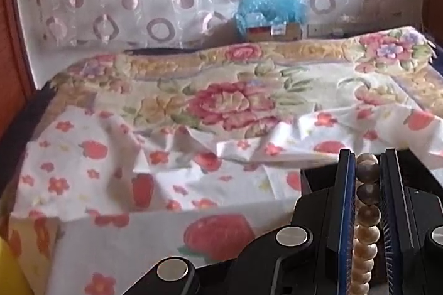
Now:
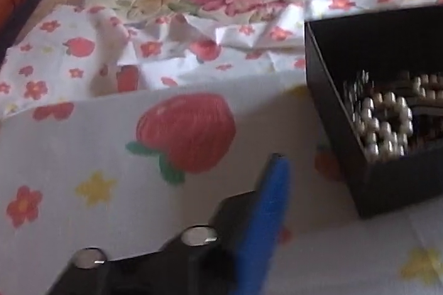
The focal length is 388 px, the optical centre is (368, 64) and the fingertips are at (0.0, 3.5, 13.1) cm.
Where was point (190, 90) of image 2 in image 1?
[218, 211]
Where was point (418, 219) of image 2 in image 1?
out of view
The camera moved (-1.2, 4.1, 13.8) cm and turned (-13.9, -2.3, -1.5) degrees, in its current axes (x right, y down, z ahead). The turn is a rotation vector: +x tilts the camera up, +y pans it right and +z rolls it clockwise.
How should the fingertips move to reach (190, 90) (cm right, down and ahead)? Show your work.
Match in image 1: (218, 211)
Lens distortion: too large to triangulate
Depth by eye ~ 28.2 cm
Right of the camera ~ -14.0 cm
Down from the camera ~ 2.0 cm
Offset = (right, down, depth) - fingertips = (-14.0, 2.0, 28.2) - (0.0, 3.5, 13.1) = (-14.0, -1.5, 15.1) cm
If I closed now, would that point be between the fingertips? no
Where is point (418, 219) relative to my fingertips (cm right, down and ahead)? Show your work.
Match in image 1: out of view, so can't triangulate
Depth by eye ~ 21.1 cm
Right of the camera ~ 2.9 cm
Down from the camera ~ 9.0 cm
Offset = (right, down, depth) - fingertips = (2.9, 9.0, 21.1) - (0.0, 3.5, 13.1) = (2.9, 5.5, 8.0) cm
If I closed now, would that point be between the fingertips? no
